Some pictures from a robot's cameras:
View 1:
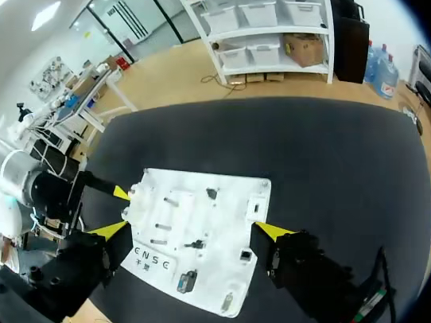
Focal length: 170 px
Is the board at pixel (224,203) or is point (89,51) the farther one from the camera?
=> point (89,51)
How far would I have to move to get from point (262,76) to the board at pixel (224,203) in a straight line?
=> 1.50 metres
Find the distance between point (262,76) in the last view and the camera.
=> 1.42 metres
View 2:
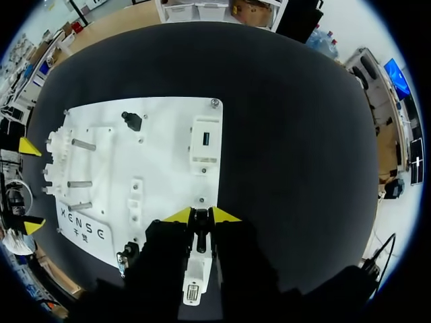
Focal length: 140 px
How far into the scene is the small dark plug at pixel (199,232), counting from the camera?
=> 0.09 metres
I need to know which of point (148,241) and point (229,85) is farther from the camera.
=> point (229,85)
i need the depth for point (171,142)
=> 0.16 metres
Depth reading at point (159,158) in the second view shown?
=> 0.15 metres
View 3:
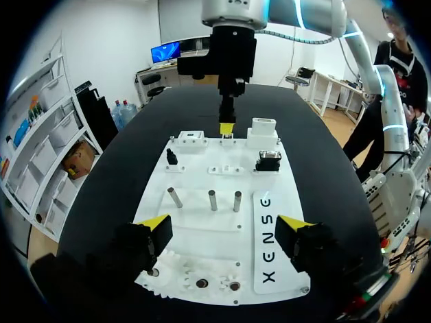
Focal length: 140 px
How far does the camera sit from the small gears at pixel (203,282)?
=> 0.10 metres
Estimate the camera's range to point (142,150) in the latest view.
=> 0.32 metres
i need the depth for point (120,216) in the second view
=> 0.14 metres
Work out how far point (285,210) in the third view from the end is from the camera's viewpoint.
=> 0.26 metres
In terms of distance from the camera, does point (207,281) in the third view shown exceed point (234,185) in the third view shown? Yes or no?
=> no
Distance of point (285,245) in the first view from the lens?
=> 0.07 metres
